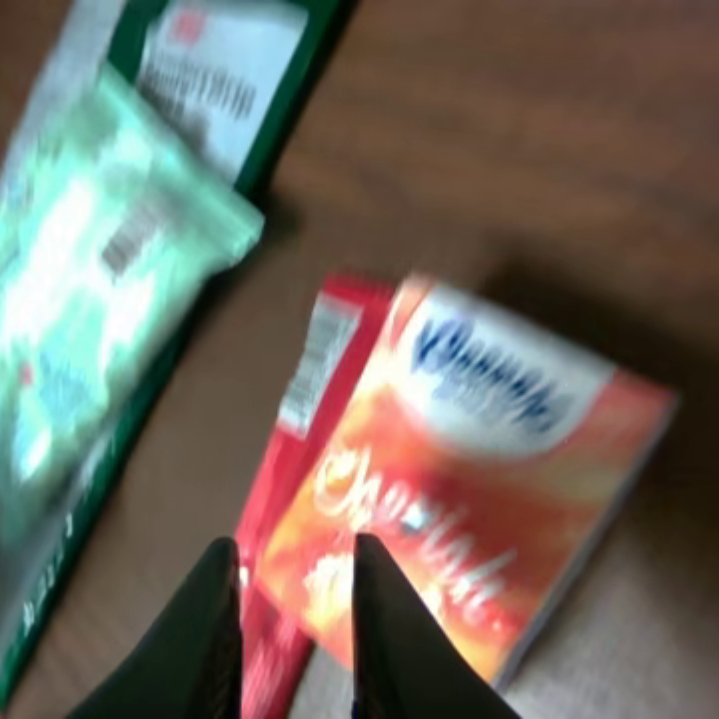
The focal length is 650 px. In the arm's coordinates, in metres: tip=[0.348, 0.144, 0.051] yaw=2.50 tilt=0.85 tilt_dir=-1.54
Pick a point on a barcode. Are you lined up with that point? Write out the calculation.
Barcode: at (336, 318)
Where the gripper would land, going straight down: (452, 558)
Error right in the image ≈ -0.026 m
Error up in the image ≈ 0.059 m
Image right, in the arm's axes = (cos(yaw), sin(yaw)) = (cos(2.50), sin(2.50)) = (-0.801, 0.598)
Image up, in the arm's axes = (-sin(yaw), cos(yaw)) = (-0.598, -0.801)
Move = error right × image right + error up × image up = -0.026 × (-0.801, 0.598) + 0.059 × (-0.598, -0.801) = (-0.014, -0.063) m
New position = tip + move = (0.348, 0.144) + (-0.014, -0.063) = (0.334, 0.081) m
Distance to move = √((-0.014)² + (-0.063)²) = 0.065 m
Lined up (within 0.02 m)? 0.065 ≥ 0.02, so no
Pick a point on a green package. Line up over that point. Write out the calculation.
Green package: at (220, 58)
Where the gripper would land, going straight down: (452, 558)
Error right in the image ≈ -0.061 m
Error up in the image ≈ 0.143 m
Image right, in the arm's axes = (cos(yaw), sin(yaw)) = (cos(2.50), sin(2.50)) = (-0.801, 0.598)
Image up, in the arm's axes = (-sin(yaw), cos(yaw)) = (-0.598, -0.801)
Move = error right × image right + error up × image up = -0.061 × (-0.801, 0.598) + 0.143 × (-0.598, -0.801) = (-0.037, -0.151) m
New position = tip + move = (0.348, 0.144) + (-0.037, -0.151) = (0.311, -0.007) m
Distance to move = √((-0.037)² + (-0.151)²) = 0.155 m
Already lined up (within 0.02 m)? 0.155 ≥ 0.02, so no
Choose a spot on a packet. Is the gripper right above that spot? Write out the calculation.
Packet: at (108, 232)
Where the gripper would land, going straight down: (452, 558)
Error right in the image ≈ -0.087 m
Error up in the image ≈ 0.088 m
Image right, in the arm's axes = (cos(yaw), sin(yaw)) = (cos(2.50), sin(2.50)) = (-0.801, 0.598)
Image up, in the arm's axes = (-sin(yaw), cos(yaw)) = (-0.598, -0.801)
Move = error right × image right + error up × image up = -0.087 × (-0.801, 0.598) + 0.088 × (-0.598, -0.801) = (0.017, -0.123) m
New position = tip + move = (0.348, 0.144) + (0.017, -0.123) = (0.365, 0.021) m
Distance to move = √(0.017² + (-0.123)²) = 0.124 m
Lined up (within 0.02 m)? 0.124 ≥ 0.02, so no
